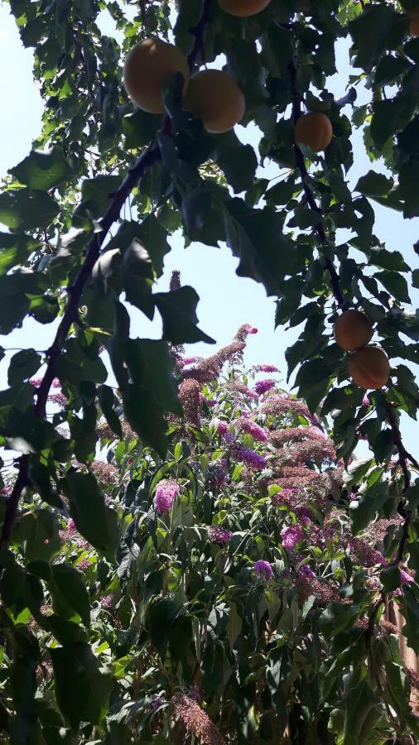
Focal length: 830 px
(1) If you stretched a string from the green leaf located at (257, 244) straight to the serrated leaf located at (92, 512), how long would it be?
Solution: 21.3 cm.
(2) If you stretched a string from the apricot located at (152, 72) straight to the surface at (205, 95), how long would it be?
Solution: 4.0 cm.
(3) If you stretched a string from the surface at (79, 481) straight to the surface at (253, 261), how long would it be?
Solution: 19.4 cm.
